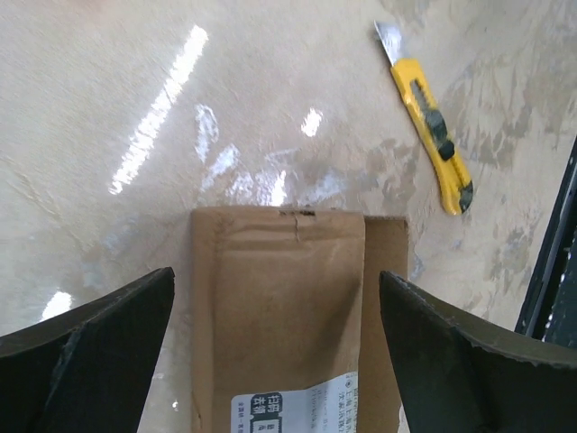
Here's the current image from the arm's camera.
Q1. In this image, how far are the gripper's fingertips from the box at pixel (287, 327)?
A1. My estimate: 2.1 centimetres.

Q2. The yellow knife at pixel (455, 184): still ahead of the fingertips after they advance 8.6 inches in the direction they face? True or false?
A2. false

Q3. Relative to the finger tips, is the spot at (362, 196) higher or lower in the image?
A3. In the image, the spot at (362, 196) appears higher than the finger tips.

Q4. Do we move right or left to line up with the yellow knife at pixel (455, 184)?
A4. Right, no doubt.

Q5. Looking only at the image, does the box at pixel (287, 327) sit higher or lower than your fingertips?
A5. In the image, the box at pixel (287, 327) appears lower than the fingertips.

